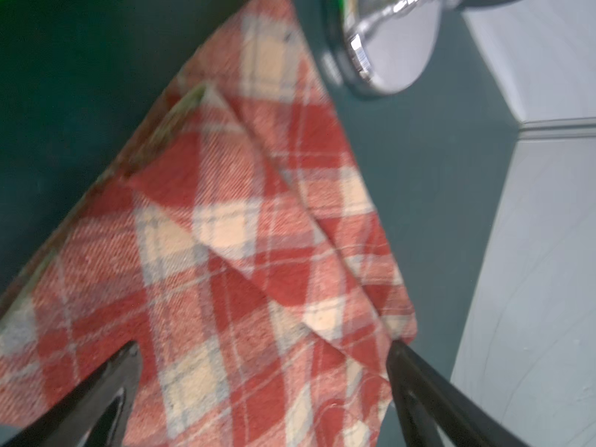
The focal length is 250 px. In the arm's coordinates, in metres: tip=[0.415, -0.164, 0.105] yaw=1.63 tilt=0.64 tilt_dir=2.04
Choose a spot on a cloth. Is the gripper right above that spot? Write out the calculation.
Cloth: at (219, 232)
Spot straight below the gripper: (189, 271)
Error right in the picture ≈ 0.017 m
Error up in the picture ≈ 0.026 m
Picture right, in the arm's axes = (cos(yaw), sin(yaw)) = (cos(1.63), sin(1.63)) = (-0.059, 0.998)
Picture up, in the arm's axes = (-sin(yaw), cos(yaw)) = (-0.998, -0.059)
Move = error right * picture right + error up * picture up = 0.017 * (-0.059, 0.998) + 0.026 * (-0.998, -0.059) = (-0.027, 0.015) m
New position = tip + move = (0.415, -0.164) + (-0.027, 0.015) = (0.388, -0.149) m
Length of the move = sqrt((-0.027)^2 + 0.015^2) = 0.031 m
Lined up (within 0.02 m)? 0.031 >= 0.02, so no
